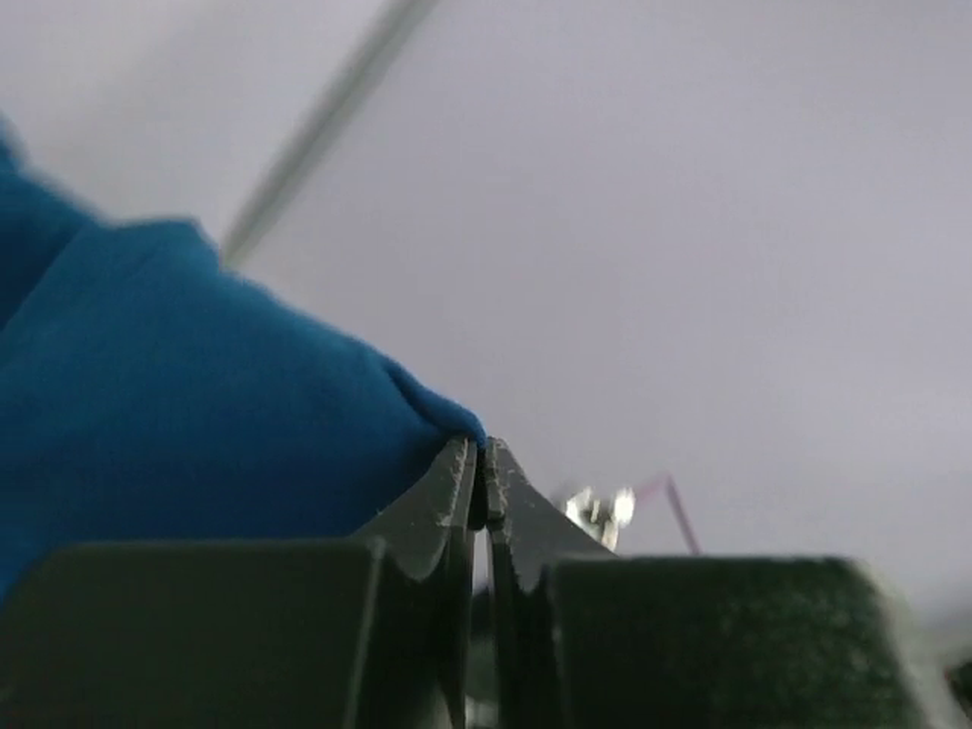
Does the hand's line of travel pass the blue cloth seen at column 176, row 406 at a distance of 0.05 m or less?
No.
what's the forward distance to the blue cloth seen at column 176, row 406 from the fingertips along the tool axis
0.024 m.
